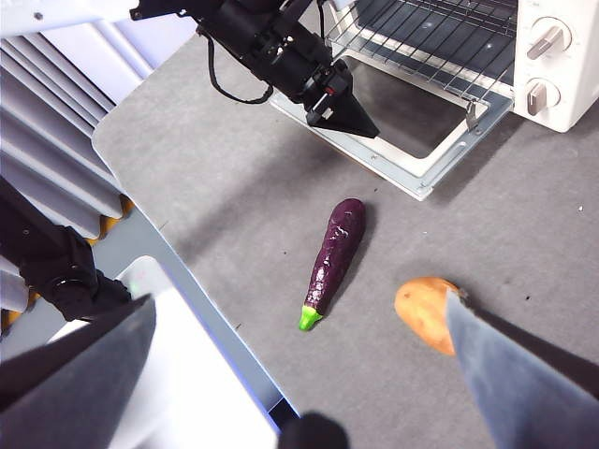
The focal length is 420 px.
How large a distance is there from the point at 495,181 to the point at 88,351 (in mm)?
491

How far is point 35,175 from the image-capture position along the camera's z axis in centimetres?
150.3

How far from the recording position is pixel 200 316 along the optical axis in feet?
1.84

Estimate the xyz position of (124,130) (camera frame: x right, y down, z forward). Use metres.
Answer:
(-0.337, -0.171, 0.785)

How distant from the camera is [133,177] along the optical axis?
0.72 meters

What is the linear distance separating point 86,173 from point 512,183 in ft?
5.21

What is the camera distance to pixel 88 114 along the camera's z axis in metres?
1.46

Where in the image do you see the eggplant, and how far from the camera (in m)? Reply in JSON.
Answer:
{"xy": [336, 244], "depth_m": 0.492}

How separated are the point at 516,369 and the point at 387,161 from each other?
42.6cm

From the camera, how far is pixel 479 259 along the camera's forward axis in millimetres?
462

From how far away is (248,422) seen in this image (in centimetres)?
47.0

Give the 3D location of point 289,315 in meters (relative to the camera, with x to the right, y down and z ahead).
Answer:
(-0.021, 0.113, 0.512)

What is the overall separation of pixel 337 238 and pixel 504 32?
0.34 m

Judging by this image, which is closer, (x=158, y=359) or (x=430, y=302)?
(x=430, y=302)

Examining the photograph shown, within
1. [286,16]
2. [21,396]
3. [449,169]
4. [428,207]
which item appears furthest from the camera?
[428,207]

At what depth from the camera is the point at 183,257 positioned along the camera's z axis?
607 mm

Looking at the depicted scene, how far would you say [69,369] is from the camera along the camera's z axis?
85mm

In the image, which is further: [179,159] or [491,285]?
[179,159]
